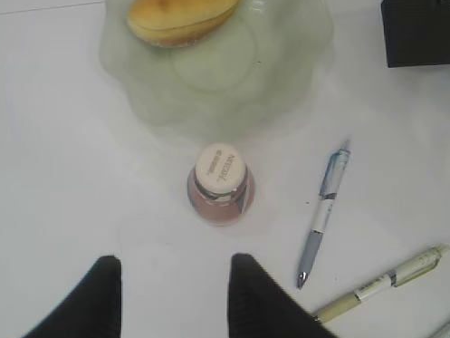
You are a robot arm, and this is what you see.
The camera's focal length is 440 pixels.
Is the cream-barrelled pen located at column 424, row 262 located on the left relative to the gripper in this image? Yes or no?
no
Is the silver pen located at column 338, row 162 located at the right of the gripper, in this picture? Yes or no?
yes
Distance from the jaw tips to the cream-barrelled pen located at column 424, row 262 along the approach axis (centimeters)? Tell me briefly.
Still 24.5 cm.
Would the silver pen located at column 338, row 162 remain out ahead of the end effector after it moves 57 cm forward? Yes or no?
no
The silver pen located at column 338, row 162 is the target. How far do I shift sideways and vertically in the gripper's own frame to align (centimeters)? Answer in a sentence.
You'd move 15.9 cm right and 7.3 cm down.
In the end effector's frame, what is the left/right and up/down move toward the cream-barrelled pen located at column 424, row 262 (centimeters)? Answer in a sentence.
Shift 22.6 cm right and 14.8 cm down.
